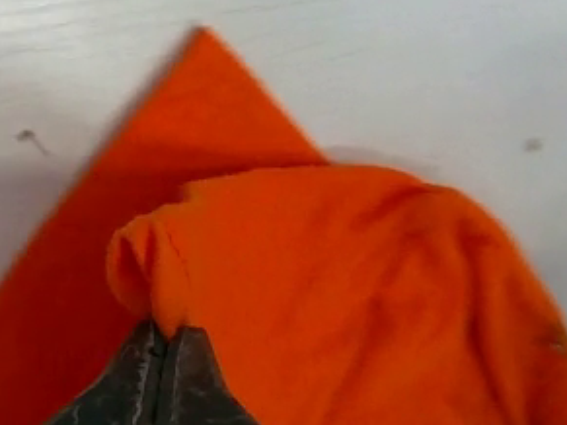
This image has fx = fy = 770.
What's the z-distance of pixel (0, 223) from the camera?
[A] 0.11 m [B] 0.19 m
B
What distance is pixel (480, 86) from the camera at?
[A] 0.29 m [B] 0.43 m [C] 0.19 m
A
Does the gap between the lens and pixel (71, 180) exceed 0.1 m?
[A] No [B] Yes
B
